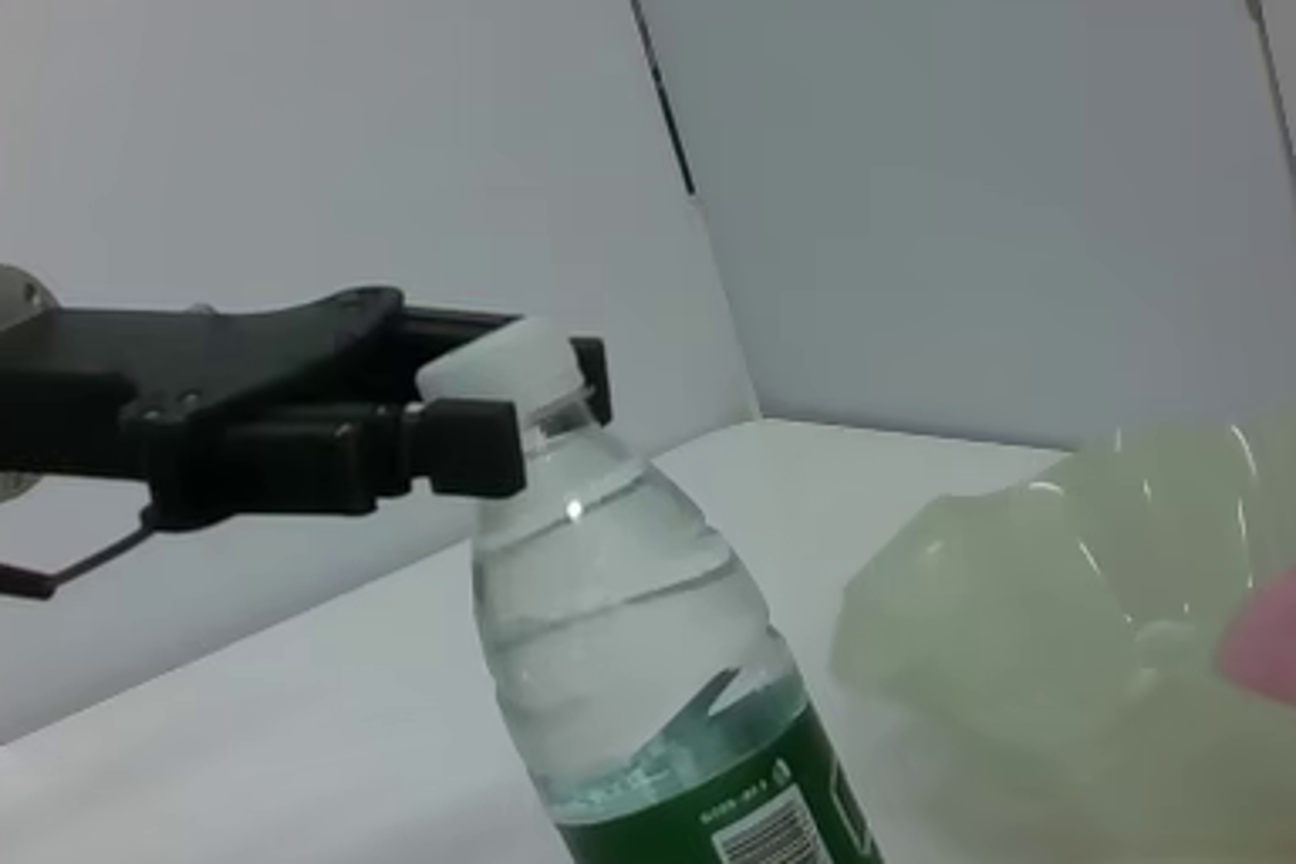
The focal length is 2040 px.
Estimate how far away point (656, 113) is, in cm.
101.6
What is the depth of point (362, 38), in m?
0.944
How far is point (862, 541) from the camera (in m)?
0.805
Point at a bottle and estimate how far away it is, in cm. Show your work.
Location: (649, 693)
Edge pixels: (544, 801), (804, 687)
Size in the image = sqrt((804 - 544)**2 + (801 - 687)**2) = 284 px
Real size ~ 5.8 cm
Depth = focal length * real size / size in the image = 2040 * 5.8 / 284 = 41.7 cm
